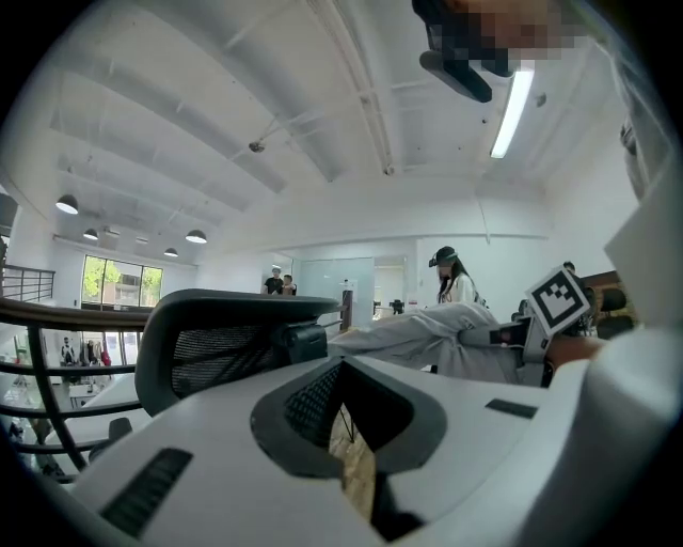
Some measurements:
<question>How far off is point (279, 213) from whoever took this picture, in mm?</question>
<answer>It's about 3841 millimeters away.</answer>
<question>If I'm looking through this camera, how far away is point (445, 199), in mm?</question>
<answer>I'd say 2423 millimeters.</answer>
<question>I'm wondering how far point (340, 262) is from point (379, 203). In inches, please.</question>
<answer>About 93.4 inches, straight-line.</answer>
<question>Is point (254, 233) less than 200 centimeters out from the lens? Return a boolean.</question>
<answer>False</answer>
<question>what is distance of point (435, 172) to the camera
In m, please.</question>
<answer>About 2.488 meters from the camera.</answer>
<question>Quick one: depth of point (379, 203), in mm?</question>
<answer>2885 millimeters or so.</answer>
